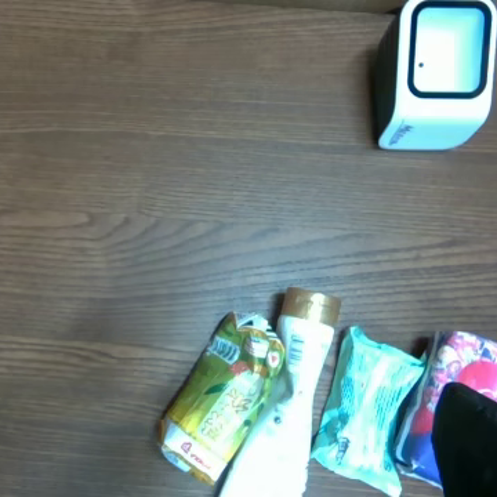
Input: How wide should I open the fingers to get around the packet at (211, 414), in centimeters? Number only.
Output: 6.5
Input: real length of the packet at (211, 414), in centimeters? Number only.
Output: 13.6
